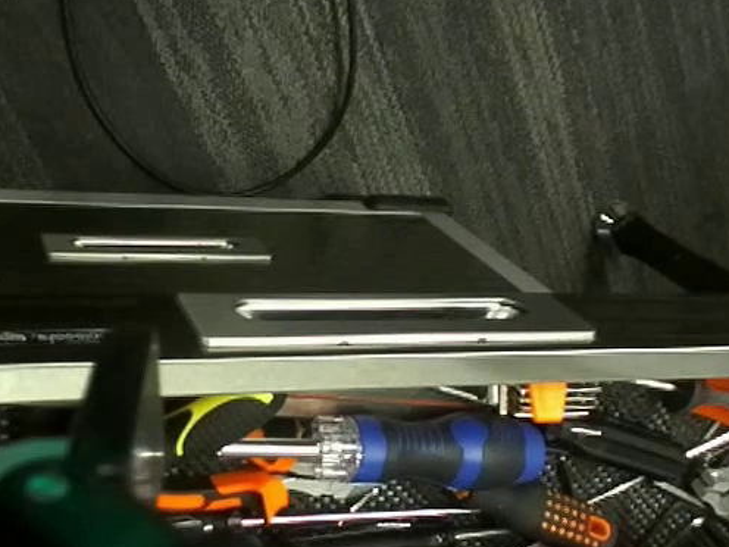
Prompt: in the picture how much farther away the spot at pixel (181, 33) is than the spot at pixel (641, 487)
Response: ~67 cm

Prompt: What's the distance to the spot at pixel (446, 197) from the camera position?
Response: ~176 cm

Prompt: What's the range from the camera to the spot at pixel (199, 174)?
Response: ~159 cm

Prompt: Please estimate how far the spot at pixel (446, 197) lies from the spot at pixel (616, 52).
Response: ~37 cm

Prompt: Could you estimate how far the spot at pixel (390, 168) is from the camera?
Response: ~171 cm

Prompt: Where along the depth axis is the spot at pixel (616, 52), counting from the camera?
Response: ~181 cm

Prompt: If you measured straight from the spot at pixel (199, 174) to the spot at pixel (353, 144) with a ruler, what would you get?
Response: ~25 cm

